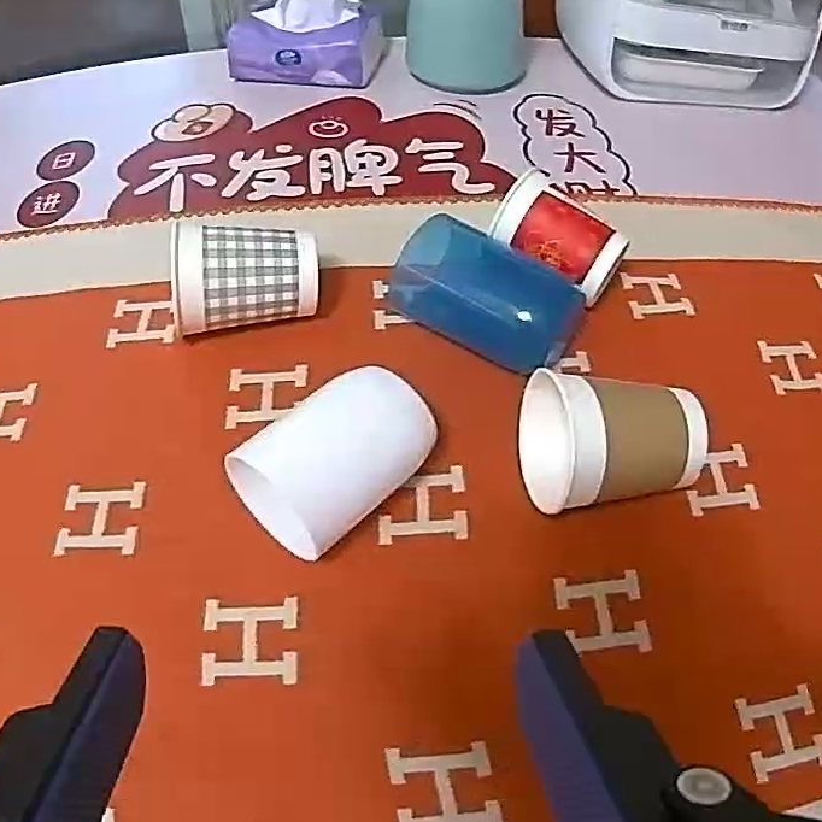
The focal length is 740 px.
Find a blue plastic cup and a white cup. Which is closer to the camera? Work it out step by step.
Blue plastic cup: at (462, 282), depth ≈ 42.2 cm
White cup: at (354, 440), depth ≈ 35.9 cm
Depths: 35.9 < 42.2
Closer: white cup
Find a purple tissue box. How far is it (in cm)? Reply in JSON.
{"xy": [262, 54], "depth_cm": 64.7}
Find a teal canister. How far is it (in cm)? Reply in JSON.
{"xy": [462, 5], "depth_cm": 57.7}
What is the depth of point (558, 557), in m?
0.37
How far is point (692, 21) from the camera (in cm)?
54.7
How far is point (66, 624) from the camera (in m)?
0.36
